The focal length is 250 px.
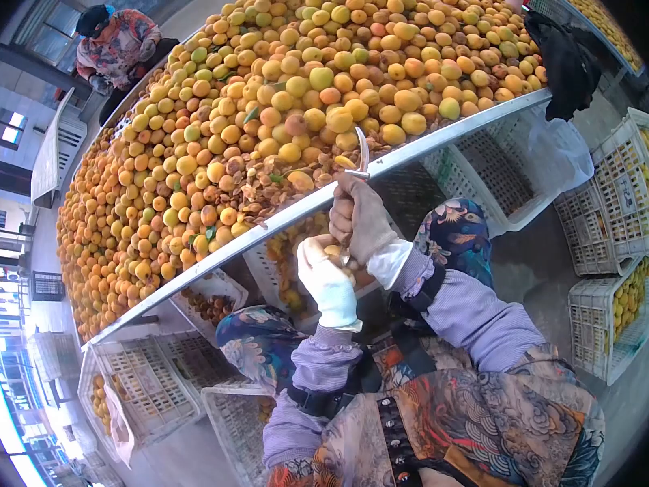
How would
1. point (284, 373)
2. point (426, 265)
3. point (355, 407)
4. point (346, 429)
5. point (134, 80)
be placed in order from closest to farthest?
point (346, 429)
point (355, 407)
point (426, 265)
point (284, 373)
point (134, 80)

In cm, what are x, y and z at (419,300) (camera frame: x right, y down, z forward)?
(12.6, 7.5, 30.7)

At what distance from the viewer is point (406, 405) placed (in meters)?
0.256

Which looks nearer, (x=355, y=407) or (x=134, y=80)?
(x=355, y=407)

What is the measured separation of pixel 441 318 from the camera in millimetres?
285

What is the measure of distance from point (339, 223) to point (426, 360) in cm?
23.7

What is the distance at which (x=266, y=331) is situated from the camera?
420mm

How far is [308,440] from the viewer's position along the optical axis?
0.826 ft

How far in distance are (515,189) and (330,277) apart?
845 mm

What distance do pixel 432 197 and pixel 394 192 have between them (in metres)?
0.138

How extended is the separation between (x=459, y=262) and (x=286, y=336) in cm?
32.5

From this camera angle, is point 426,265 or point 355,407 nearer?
point 355,407

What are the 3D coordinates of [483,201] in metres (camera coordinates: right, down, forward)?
(0.417, -0.110, 0.549)

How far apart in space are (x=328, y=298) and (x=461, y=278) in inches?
7.02

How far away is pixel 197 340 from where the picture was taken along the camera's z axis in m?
0.882

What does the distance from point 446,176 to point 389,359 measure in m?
0.587

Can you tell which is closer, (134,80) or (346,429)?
(346,429)

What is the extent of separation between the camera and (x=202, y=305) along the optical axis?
3.094 ft

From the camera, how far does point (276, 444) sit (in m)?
0.246

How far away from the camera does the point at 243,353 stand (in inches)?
15.42

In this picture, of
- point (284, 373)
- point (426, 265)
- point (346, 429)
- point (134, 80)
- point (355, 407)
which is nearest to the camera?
point (346, 429)

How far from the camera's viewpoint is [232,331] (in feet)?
1.330

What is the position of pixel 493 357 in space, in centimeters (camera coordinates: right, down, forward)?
(20.1, 13.1, 21.9)
